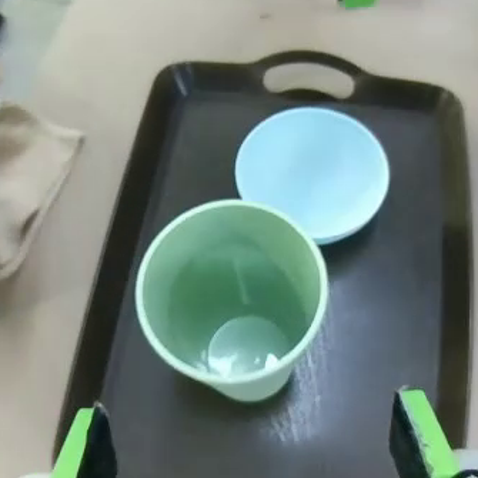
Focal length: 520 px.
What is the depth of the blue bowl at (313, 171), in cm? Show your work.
True span ≈ 11.5 cm
Edge pixels: (251, 130), (379, 207)
Span in the image = √((379 − 251)² + (207 − 130)²) = 149 px
Distance from the camera = focal length × true span ÷ span in the image = 520 × 11.5 ÷ 149 = 40.1 cm
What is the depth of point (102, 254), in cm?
39.7
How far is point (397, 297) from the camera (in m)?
0.384
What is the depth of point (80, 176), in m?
0.467
